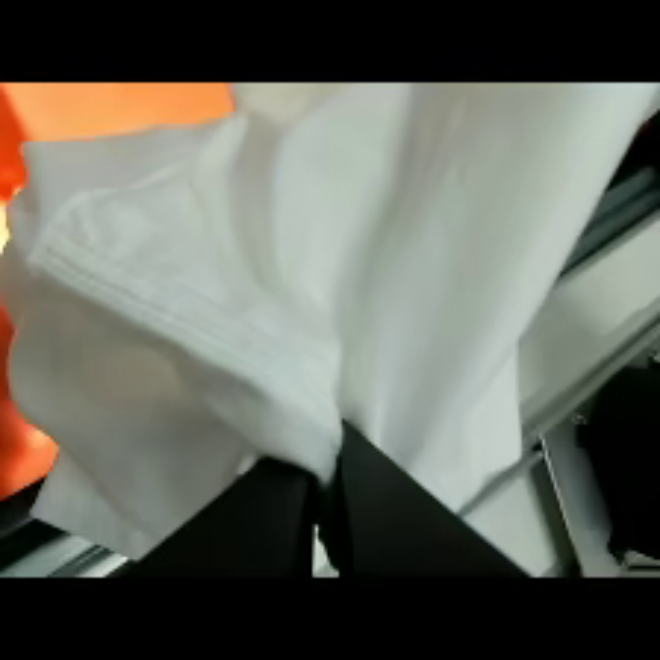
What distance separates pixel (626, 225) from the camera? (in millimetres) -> Roughly 538 mm.
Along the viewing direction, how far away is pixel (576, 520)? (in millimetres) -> 542 mm, roughly.
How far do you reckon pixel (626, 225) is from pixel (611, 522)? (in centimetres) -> Somewhere around 23.5 cm.
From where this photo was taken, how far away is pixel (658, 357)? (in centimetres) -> About 57.5 cm from the camera.
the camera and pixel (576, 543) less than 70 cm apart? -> yes
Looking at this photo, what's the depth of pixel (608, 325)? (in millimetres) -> 539 mm from the camera.
